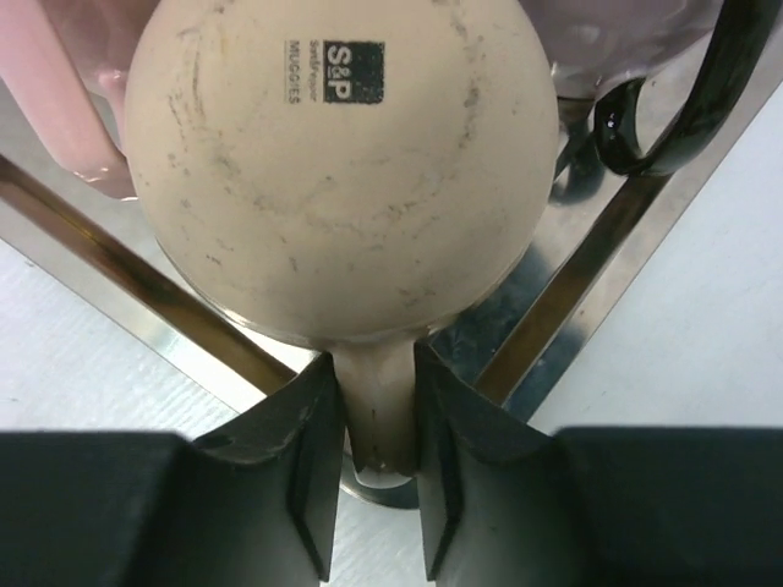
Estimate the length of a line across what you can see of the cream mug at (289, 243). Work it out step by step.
Actual size ≈ 7.8 cm
Edges: (159, 243), (529, 243)
Size in pixels = 529 - 159 = 370 px
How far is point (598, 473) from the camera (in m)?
0.033
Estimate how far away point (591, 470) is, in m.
0.033
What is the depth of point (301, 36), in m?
0.090
